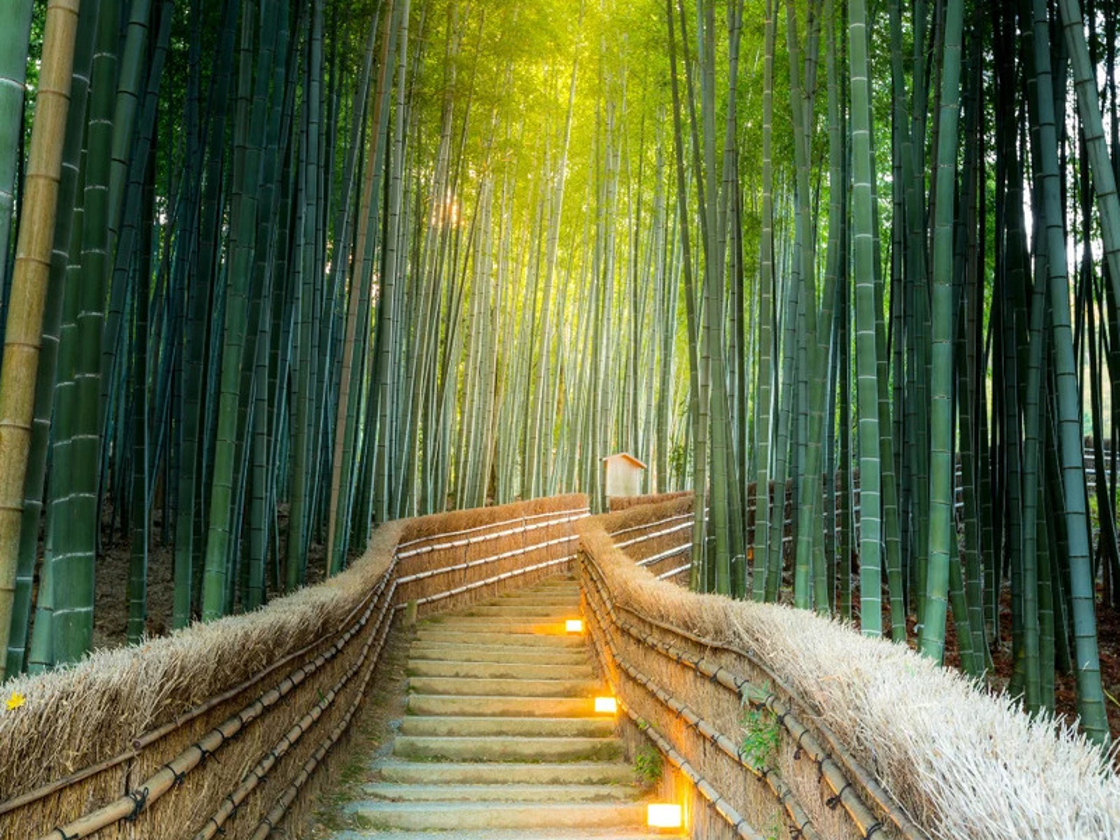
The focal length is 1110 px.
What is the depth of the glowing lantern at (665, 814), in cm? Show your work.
Endpoints: (646, 816), (684, 816)
Actual size ≈ 11.0 cm
Size in the image = 684 - 646 = 38 px
Depth = focal length * actual size / size in the image = 1110 * 11.0 / 38 = 321.3 cm
